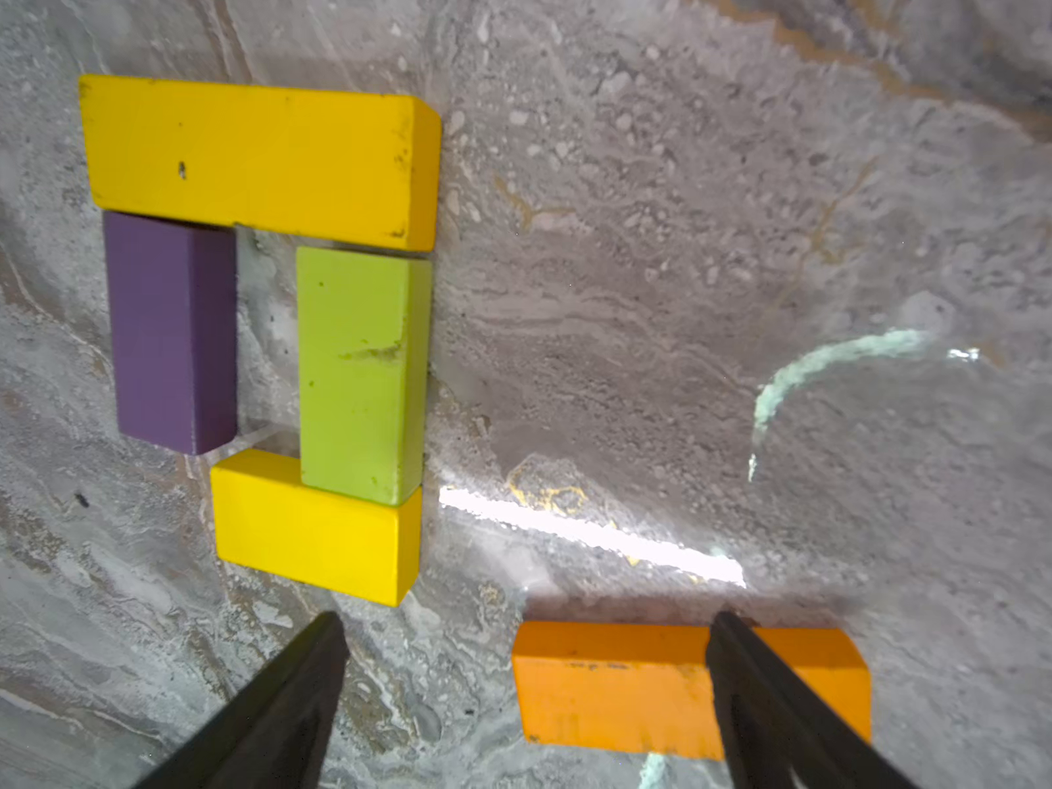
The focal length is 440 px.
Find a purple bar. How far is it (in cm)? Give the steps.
Location: (171, 261)
Opposite edges: (169, 220), (172, 449)
Apparent size = √((172 − 169)² + (449 − 220)²) = 229 px
Actual size ≈ 6.0 cm
Distance = focal length × actual size ÷ apparent size = 440 × 6.0 ÷ 229 = 11.5 cm
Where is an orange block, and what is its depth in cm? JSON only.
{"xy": [614, 686], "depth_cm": 11.7}
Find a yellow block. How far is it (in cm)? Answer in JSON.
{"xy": [303, 162], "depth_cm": 10.1}
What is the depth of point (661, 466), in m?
0.116
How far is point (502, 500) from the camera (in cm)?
12.8
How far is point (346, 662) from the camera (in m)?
0.089
